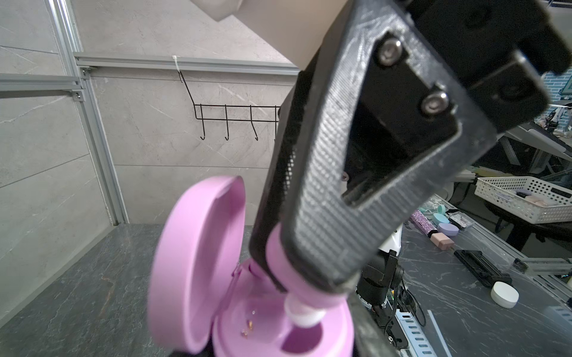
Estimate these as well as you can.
1. Please tell me the depth of point (405, 333) as seen from the camera. In mm, please. A rough figure will do.
About 407 millimetres from the camera.
2. Distance between point (68, 166) and point (234, 110) please
In mm, please. A rough figure will do.
Roughly 472 millimetres in a straight line.
3. How far apart are point (140, 71) and point (54, 167) in real space, point to point in mm? A rough figure will do.
I'd say 317 millimetres.
